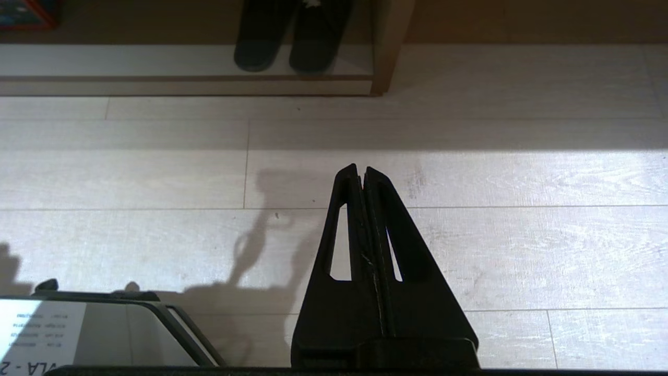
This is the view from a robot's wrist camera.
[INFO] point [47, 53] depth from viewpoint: 666 mm
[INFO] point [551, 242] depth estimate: 659 mm
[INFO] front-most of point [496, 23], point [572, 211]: point [572, 211]
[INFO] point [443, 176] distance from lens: 694 mm
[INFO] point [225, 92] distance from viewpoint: 718 mm
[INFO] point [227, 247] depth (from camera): 646 mm
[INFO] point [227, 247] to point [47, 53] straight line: 527 mm
